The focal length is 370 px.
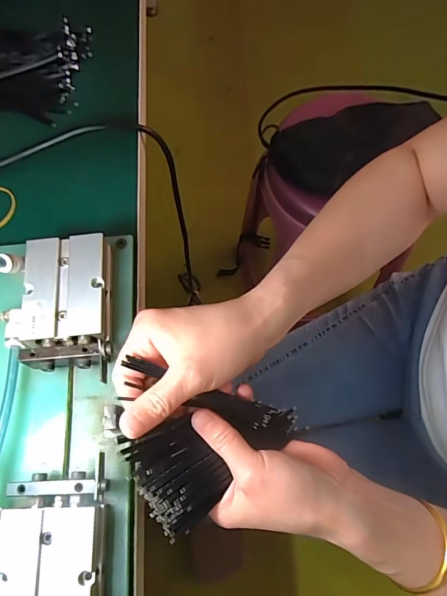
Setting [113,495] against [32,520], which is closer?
[32,520]

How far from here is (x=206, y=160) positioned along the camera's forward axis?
139.2cm

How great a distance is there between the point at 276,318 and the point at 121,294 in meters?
0.117

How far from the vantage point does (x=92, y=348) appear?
0.759 ft

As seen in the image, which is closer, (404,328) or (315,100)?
(404,328)

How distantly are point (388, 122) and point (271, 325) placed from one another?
21.99 inches

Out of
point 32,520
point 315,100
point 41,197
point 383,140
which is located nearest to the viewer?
point 32,520

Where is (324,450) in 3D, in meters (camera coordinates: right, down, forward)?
(0.066, 0.101, 0.229)

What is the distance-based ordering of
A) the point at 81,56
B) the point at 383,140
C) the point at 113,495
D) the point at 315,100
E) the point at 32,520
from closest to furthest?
the point at 32,520
the point at 113,495
the point at 81,56
the point at 383,140
the point at 315,100

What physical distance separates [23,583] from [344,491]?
0.188 meters

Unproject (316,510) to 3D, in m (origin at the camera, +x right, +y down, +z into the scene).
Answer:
(0.053, 0.121, 0.192)

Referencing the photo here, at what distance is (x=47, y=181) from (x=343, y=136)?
1.597ft

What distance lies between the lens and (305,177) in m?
0.651

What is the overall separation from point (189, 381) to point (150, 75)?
70.79 inches

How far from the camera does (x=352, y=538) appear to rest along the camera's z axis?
19.3 cm

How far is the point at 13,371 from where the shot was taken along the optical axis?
237 mm

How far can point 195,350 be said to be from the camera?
8.35 inches

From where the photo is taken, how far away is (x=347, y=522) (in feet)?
0.634

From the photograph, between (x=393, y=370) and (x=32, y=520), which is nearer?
(x=32, y=520)

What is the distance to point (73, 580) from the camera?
0.174m

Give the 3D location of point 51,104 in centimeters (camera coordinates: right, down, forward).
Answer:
(-15.3, -16.4, 36.6)

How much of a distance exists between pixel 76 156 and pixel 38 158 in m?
0.031

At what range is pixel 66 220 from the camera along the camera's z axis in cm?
31.1
